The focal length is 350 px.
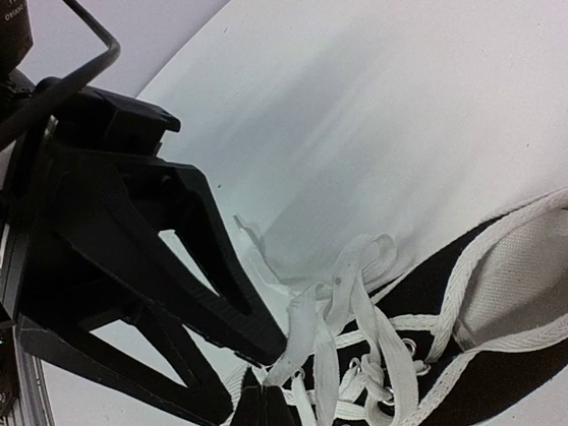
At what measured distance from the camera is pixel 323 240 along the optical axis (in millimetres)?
232

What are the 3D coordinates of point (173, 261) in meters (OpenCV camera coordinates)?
(-0.029, 0.013, 0.088)

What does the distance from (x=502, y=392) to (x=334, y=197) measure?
6.75 inches

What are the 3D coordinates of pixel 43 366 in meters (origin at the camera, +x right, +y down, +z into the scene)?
(-0.306, 0.196, 0.343)

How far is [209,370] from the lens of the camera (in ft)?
0.40

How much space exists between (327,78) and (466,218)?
185mm

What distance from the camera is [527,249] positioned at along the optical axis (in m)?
0.13

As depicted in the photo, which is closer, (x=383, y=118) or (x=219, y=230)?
(x=219, y=230)

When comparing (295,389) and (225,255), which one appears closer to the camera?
(225,255)

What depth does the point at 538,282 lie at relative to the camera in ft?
0.41

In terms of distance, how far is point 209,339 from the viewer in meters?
0.09

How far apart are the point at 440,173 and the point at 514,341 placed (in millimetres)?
139

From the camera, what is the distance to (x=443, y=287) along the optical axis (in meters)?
0.12

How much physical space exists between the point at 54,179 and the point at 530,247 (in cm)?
18.2

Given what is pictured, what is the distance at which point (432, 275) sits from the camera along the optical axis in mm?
129

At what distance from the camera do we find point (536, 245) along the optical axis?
0.425 feet

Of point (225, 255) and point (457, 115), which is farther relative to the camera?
point (457, 115)

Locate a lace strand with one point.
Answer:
(303,329)
